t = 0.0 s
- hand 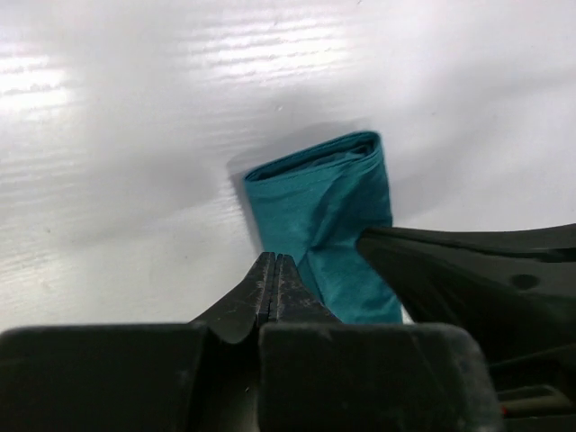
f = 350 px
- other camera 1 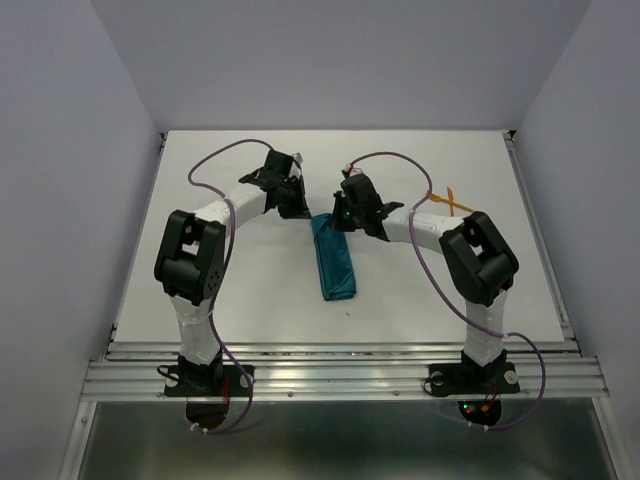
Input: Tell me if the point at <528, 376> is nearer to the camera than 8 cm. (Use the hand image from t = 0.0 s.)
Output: No.
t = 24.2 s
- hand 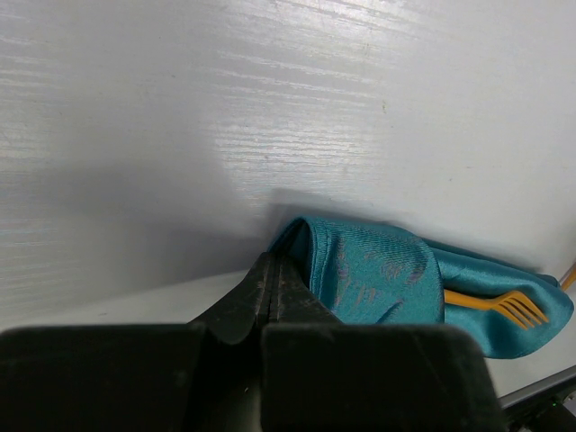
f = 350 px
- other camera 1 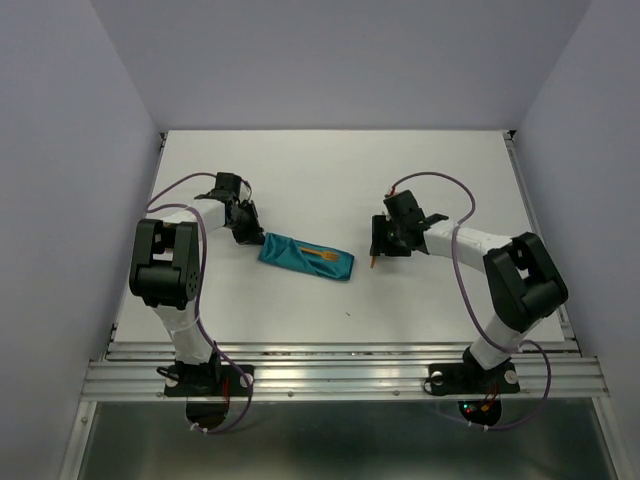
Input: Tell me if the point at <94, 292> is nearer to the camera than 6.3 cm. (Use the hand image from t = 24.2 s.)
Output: No.
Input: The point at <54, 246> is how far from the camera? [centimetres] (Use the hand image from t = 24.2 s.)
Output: About 11.0 cm.
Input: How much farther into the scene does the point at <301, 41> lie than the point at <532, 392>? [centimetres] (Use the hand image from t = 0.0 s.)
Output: About 4.5 cm.
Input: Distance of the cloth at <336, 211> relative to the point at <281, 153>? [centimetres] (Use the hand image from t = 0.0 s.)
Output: About 4.4 cm.
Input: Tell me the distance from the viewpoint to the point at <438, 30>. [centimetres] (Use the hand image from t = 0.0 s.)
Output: About 20.4 cm.
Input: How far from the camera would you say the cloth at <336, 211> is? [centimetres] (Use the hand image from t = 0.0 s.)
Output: About 19.8 cm.
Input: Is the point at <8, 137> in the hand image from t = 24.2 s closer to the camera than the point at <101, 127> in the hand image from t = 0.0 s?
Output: Yes.
